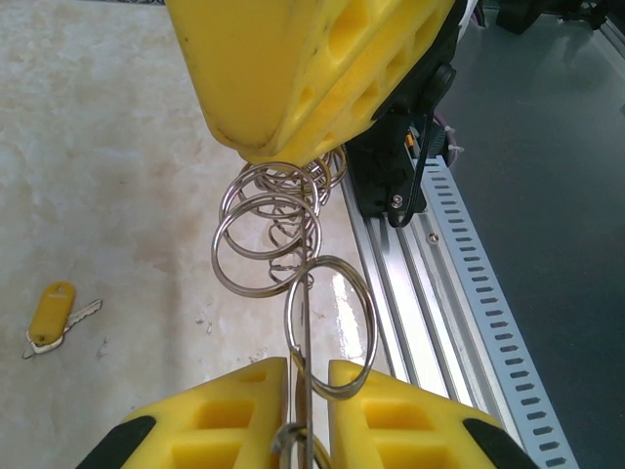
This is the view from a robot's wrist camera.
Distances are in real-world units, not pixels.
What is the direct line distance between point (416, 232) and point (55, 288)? 0.318 metres
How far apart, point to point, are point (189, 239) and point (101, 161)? 0.120 metres
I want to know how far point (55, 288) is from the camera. 0.293 metres
